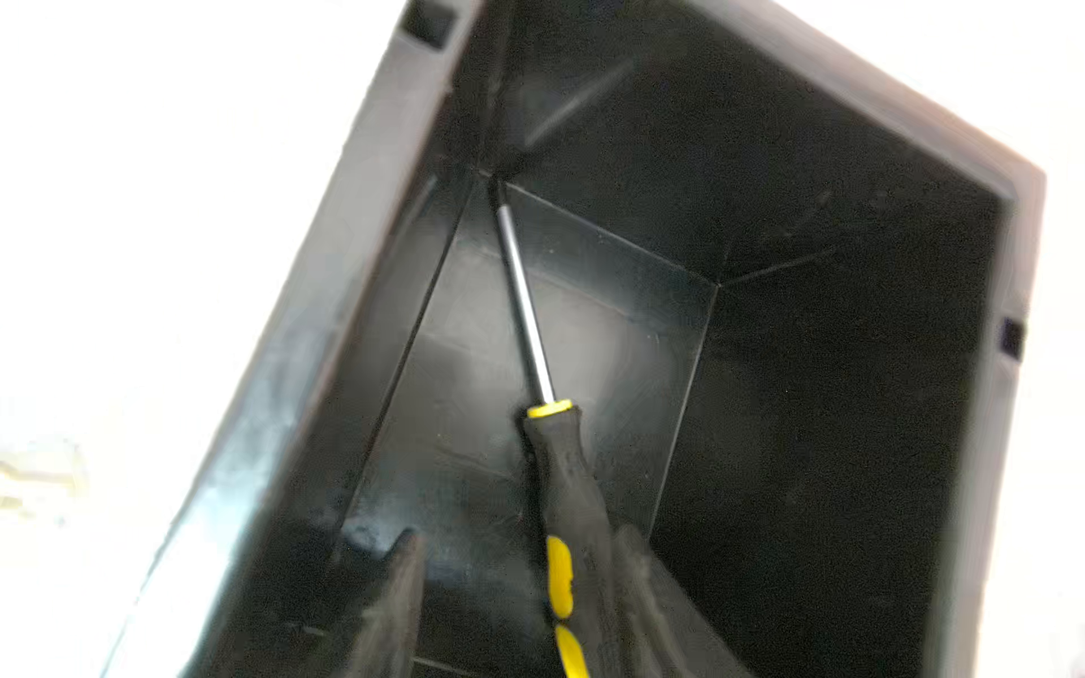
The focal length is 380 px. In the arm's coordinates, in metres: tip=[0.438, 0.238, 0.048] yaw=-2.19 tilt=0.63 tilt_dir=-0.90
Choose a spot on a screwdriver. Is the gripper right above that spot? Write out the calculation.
Screwdriver: at (560, 469)
Spot straight below the gripper: (508, 513)
Gap right in the image ≈ 0.016 m
Gap up in the image ≈ 0.014 m
Image right, in the arm's axes = (cos(yaw), sin(yaw)) = (cos(-2.19), sin(-2.19)) = (-0.580, -0.814)
Image up, in the arm's axes = (-sin(yaw), cos(yaw)) = (0.814, -0.580)
Move = gap right × image right + gap up × image up = 0.016 × (-0.580, -0.814) + 0.014 × (0.814, -0.580) = (0.002, -0.021) m
Goal = tip + move = (0.438, 0.238) + (0.002, -0.021) = (0.440, 0.217) m
Distance to move = √(0.002² + (-0.021)²) = 0.021 m
Lined up (within 0.02 m)? 0.021 ≥ 0.02, so no
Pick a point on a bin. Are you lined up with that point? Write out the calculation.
Bin: at (823, 206)
Spot straight below the gripper: (508, 513)
Gap right in the image ≈ 0.061 m
Gap up in the image ≈ 0.077 m
Image right, in the arm's axes = (cos(yaw), sin(yaw)) = (cos(-2.19), sin(-2.19)) = (-0.580, -0.814)
Image up, in the arm's axes = (-sin(yaw), cos(yaw)) = (0.814, -0.580)
Move = gap right × image right + gap up × image up = 0.061 × (-0.580, -0.814) + 0.077 × (0.814, -0.580) = (0.027, -0.094) m
Goal = tip + move = (0.438, 0.238) + (0.027, -0.094) = (0.465, 0.144) m
Distance to move = √(0.027² + (-0.094)²) = 0.098 m
Lined up (within 0.02 m)? 0.098 ≥ 0.02, so no
